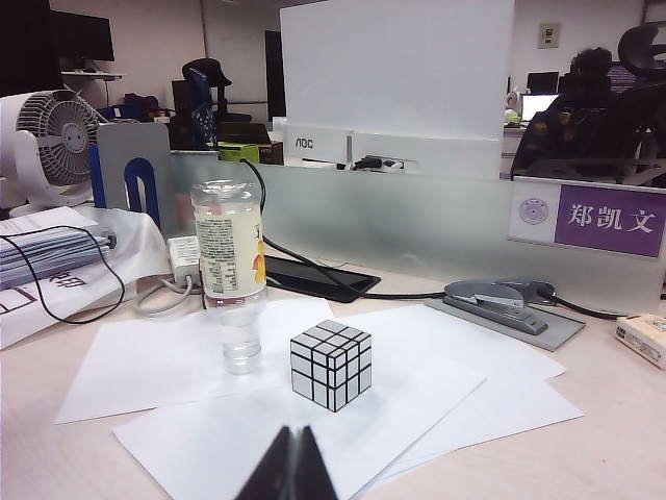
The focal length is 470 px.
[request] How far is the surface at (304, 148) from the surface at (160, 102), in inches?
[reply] 155.9 inches.
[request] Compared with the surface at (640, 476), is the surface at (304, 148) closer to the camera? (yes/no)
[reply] No.
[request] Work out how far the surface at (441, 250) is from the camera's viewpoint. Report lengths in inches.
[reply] 29.0 inches.
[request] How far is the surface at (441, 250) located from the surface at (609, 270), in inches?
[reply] 8.9 inches.
